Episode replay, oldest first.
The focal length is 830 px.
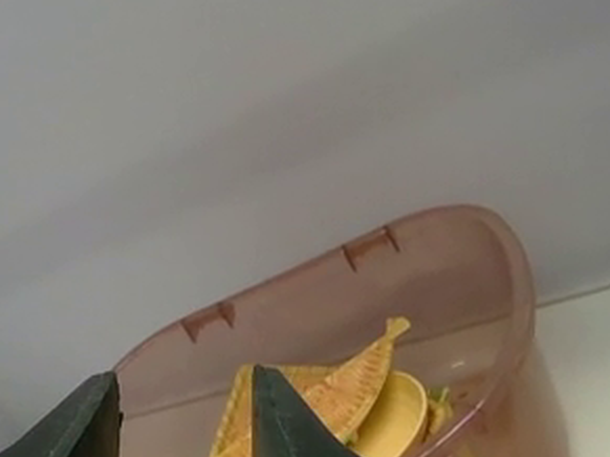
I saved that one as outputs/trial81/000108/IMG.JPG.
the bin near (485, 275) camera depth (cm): 72.5
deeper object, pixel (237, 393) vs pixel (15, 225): pixel (15, 225)
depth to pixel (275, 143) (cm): 81.4
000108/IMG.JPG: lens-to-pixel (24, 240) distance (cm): 95.2
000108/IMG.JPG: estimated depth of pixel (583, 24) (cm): 69.9
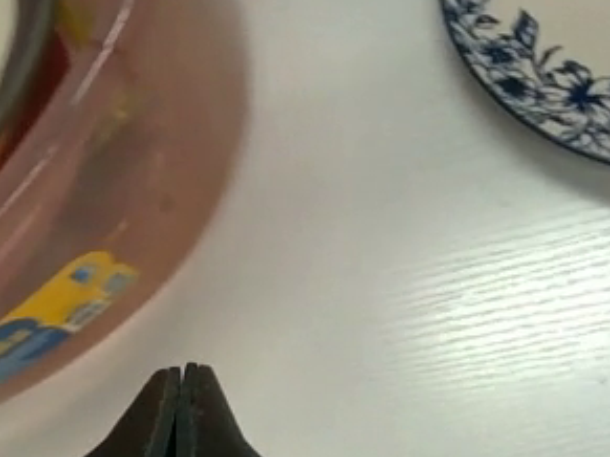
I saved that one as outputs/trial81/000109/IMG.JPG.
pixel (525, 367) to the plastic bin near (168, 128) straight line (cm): 17.3
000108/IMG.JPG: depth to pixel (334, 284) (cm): 76.6
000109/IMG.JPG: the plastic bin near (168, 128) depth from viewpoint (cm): 34.5
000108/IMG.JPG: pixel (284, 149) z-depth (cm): 81.6
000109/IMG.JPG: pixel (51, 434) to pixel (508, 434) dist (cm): 20.7
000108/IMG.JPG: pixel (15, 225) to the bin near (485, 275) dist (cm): 53.9
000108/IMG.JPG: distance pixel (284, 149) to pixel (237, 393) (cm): 23.9
